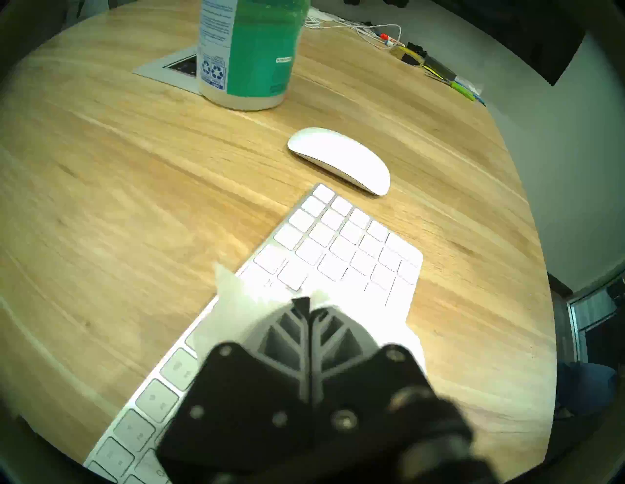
Judging from the image, how far is the spot at pixel (421,135) from the keyboard @ (341,249) in m? About 0.290 meters.
What's the distance between the canister @ (249,54) and the mouse @ (337,158) in m? About 0.129 meters.
Of the keyboard @ (341,249) and the mouse @ (337,158), which one is farther from the camera? The mouse.
Do you think the spot at pixel (187,32) or the spot at pixel (263,20) is closer to the camera? The spot at pixel (263,20).
